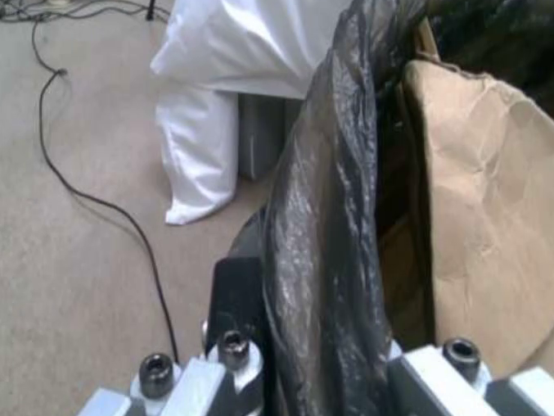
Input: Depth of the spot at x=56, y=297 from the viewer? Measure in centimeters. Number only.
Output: 68.5
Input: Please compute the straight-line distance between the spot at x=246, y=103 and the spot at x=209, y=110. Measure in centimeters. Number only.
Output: 9.8
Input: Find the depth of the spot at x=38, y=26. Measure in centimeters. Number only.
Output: 159.6
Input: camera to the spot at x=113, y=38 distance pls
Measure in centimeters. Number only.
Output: 155.2
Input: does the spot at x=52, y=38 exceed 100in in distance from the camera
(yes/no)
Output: No.
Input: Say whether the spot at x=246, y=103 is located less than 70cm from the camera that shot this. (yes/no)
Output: No.
